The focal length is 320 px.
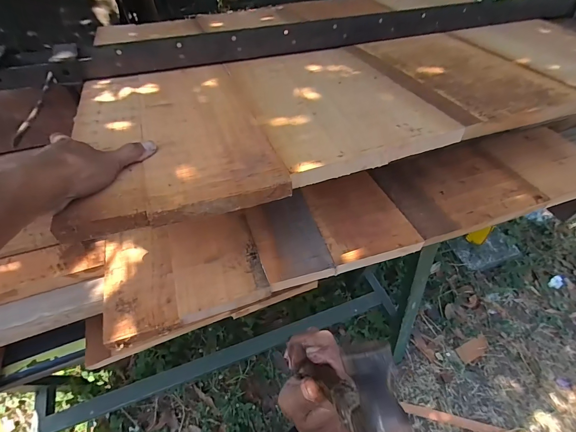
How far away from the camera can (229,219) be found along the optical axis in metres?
0.500

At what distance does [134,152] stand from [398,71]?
16.77 inches

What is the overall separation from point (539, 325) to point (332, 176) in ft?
5.157

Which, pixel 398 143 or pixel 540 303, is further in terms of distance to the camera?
pixel 540 303

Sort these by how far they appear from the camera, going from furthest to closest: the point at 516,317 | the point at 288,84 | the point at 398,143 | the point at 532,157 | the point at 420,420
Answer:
the point at 516,317
the point at 420,420
the point at 532,157
the point at 288,84
the point at 398,143

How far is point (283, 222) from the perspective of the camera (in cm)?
48.6

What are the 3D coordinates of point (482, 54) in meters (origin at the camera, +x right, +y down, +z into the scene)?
(0.349, -0.290, 0.566)

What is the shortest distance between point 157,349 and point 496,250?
1636 mm

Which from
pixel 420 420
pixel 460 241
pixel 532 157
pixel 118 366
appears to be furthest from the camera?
pixel 460 241

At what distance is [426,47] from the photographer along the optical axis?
1.902ft

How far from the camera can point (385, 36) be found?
61.3cm

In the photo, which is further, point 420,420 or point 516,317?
point 516,317

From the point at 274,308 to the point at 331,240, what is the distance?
934mm

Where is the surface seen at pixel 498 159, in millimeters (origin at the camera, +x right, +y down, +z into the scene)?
(402, -109, 603)

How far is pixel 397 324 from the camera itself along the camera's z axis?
1.138m

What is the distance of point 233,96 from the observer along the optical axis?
0.470m

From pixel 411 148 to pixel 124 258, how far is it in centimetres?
41.6

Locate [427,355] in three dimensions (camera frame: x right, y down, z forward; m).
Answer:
(0.578, 0.576, 1.302)

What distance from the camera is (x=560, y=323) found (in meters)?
1.394

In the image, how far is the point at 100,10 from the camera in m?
2.165

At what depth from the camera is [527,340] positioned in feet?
4.404

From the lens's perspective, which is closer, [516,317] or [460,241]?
[516,317]

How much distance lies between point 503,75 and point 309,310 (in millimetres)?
1123
